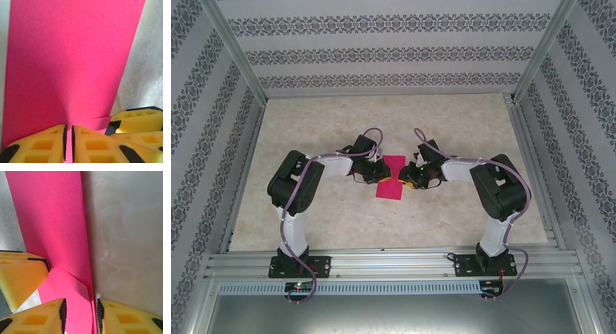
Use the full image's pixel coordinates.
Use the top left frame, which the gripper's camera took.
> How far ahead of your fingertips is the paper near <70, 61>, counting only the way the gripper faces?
0.7 cm
